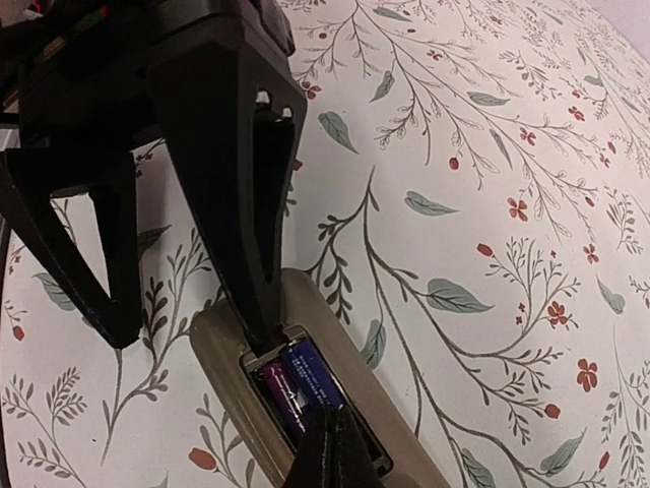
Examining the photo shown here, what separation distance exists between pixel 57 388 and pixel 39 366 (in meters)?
0.015

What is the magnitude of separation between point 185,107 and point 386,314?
0.344 feet

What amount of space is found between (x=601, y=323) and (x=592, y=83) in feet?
0.801

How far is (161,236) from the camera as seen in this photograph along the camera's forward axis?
0.139 metres

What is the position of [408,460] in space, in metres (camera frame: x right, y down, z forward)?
(0.026, 0.069, 0.092)

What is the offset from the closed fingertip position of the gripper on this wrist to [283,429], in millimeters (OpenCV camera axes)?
(-15, 6, 3)

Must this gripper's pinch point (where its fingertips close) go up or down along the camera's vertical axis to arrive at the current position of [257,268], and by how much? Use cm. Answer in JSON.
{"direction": "up", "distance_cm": 4.5}

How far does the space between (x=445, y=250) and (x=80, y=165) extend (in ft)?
0.499

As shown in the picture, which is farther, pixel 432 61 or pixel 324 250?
pixel 432 61

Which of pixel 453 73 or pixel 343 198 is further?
pixel 453 73

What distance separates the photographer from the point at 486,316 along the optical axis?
13.7 cm

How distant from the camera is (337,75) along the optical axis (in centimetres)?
19.2

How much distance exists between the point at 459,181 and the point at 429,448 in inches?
4.93

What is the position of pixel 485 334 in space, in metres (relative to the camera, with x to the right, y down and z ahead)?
(0.068, 0.040, 0.133)

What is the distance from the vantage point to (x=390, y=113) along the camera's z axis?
18.1cm

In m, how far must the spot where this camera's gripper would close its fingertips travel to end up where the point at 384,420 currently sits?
0.017

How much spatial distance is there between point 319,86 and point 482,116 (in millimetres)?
102

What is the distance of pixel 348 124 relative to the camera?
17.5cm

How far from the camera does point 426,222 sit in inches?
6.05

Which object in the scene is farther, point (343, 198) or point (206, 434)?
point (343, 198)

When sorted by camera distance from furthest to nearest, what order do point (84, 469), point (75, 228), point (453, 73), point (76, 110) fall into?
1. point (453, 73)
2. point (75, 228)
3. point (84, 469)
4. point (76, 110)

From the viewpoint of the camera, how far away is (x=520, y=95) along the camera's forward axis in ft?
0.681

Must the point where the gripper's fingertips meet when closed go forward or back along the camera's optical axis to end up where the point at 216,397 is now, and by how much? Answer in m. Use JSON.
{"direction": "forward", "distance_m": 0.021}

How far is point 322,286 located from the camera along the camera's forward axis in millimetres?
137

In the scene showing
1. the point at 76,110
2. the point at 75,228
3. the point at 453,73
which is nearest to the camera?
the point at 76,110

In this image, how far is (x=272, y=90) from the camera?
0.086m

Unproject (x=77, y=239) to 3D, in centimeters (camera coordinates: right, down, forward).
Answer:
(-11.7, -0.1, 13.4)
